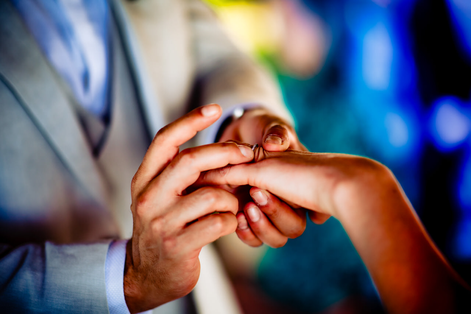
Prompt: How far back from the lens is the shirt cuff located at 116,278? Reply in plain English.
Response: I'd say 25.0cm.

